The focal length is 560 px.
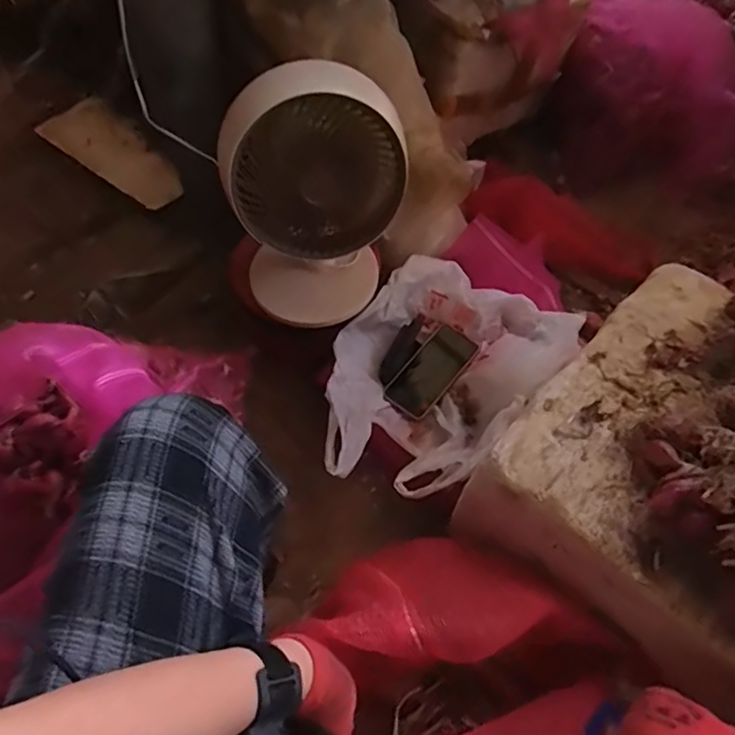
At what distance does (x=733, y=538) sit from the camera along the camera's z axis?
0.47m

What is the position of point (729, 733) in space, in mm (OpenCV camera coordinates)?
(258, 260, 402)

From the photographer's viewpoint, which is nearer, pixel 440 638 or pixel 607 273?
pixel 440 638

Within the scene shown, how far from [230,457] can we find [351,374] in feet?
1.32

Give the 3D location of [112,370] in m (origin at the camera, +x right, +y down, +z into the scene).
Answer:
(-0.268, 0.003, 0.594)

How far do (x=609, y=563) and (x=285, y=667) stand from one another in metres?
0.32

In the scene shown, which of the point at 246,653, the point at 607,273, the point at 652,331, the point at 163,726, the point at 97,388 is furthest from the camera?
the point at 607,273

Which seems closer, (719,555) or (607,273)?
(719,555)

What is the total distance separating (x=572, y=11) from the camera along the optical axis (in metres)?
1.16

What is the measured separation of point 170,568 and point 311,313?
53.9 centimetres

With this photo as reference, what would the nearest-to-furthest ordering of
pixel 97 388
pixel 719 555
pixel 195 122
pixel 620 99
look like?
1. pixel 719 555
2. pixel 97 388
3. pixel 195 122
4. pixel 620 99

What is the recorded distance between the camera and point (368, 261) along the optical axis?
93.9 cm

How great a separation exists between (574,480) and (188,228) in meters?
1.11

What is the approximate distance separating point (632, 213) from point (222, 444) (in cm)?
116.8

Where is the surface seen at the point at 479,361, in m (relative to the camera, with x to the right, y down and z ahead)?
(0.179, -0.009, 0.903)

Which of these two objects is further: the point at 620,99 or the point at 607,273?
the point at 620,99

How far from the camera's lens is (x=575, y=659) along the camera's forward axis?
2.031ft

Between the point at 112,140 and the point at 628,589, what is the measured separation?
1.48 metres

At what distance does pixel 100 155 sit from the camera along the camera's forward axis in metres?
1.39

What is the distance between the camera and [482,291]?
0.97 meters

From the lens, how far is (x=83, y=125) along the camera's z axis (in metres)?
1.45

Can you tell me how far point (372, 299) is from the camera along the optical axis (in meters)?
0.92

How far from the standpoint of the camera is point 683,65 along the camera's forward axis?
1.25m
